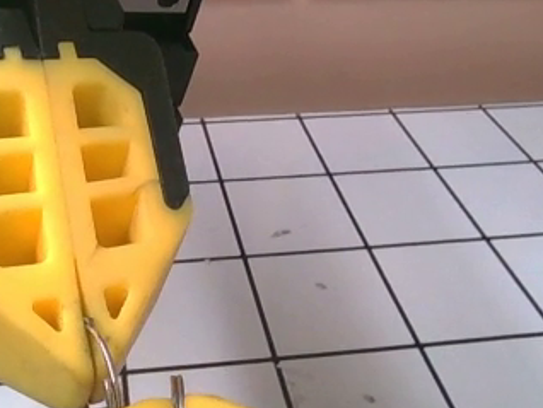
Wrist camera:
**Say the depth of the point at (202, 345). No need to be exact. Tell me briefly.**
Close to 454 mm.

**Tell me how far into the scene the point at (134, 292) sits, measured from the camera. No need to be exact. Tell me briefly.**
Approximately 118 mm.

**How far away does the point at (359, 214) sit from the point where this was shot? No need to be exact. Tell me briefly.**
Roughly 586 mm.

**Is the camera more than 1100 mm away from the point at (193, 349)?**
No.

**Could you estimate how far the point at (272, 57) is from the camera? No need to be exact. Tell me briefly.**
Around 739 mm.

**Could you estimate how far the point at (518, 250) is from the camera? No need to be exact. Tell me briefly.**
Somewhere near 572 mm.

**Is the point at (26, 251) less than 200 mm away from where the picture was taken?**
Yes.

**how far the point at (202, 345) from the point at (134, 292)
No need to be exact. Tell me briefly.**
~346 mm

